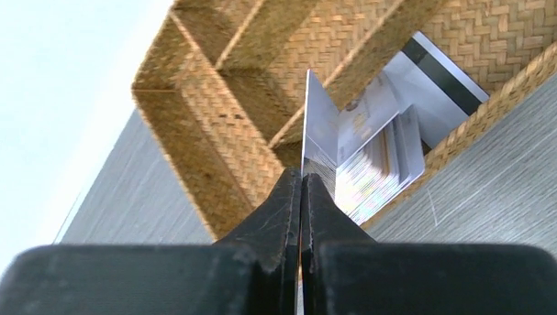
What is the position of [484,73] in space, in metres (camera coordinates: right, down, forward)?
(0.141, -0.057, 0.258)

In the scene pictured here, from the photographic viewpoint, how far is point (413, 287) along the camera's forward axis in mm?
33

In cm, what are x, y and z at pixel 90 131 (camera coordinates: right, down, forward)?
(-24.8, -3.5, 54.3)

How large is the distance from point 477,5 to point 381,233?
0.608 ft

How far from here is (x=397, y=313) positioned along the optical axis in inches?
1.24

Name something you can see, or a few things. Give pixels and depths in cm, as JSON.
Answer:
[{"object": "single pale card", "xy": [318, 132], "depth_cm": 17.0}]

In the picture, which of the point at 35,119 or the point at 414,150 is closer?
the point at 414,150

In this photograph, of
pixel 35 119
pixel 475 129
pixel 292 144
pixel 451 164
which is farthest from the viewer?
pixel 35 119

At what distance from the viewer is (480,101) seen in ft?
0.853

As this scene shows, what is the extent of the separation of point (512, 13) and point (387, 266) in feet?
0.899

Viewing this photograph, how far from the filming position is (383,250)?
35mm

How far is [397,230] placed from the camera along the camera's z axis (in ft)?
1.019

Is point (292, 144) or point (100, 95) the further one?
point (100, 95)

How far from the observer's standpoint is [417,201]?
0.978 feet

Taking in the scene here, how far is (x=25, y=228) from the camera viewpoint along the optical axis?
0.645m

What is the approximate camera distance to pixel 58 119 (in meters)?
0.496

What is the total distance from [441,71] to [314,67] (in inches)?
4.35

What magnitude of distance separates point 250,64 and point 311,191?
0.256 meters
